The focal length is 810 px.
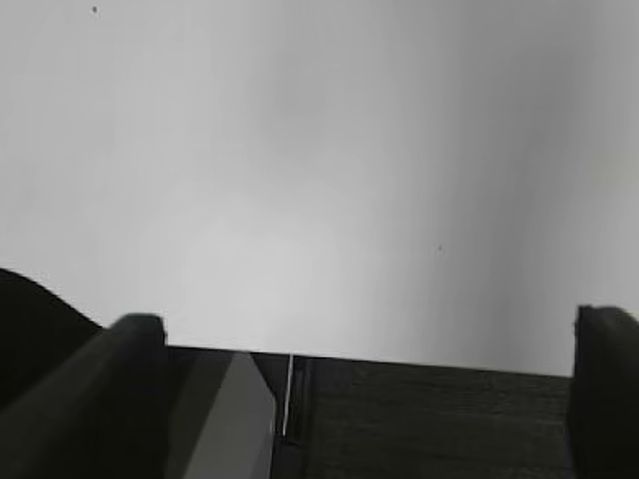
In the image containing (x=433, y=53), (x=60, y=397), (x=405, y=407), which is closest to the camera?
(x=60, y=397)

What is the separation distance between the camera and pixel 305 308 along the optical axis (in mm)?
295

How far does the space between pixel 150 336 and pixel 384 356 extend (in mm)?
195

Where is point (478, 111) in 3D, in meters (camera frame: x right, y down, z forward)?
(0.055, -0.045, 0.276)

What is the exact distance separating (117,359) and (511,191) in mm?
204

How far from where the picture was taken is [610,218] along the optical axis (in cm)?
28.3

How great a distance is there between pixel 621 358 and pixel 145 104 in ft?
0.704

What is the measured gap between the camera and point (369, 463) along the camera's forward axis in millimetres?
1035

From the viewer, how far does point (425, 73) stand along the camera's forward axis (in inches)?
10.79

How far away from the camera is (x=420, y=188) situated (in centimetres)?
28.3

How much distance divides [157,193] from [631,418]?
0.216m

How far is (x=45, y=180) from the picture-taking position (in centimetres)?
28.8

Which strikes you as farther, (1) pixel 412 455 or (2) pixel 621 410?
(1) pixel 412 455

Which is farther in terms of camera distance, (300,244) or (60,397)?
(300,244)

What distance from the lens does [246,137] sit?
0.282 metres

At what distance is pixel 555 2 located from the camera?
0.267 metres

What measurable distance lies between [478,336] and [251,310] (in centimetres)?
8.3

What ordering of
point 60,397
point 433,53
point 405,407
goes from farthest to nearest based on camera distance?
point 405,407 > point 433,53 > point 60,397

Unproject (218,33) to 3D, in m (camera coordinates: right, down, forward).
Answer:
(-0.034, -0.070, 0.274)

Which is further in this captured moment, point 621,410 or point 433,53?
point 433,53

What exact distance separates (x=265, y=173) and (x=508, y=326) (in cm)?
10.4

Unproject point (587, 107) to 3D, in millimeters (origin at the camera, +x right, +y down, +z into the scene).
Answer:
(93, -46, 274)

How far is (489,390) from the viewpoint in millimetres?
1006
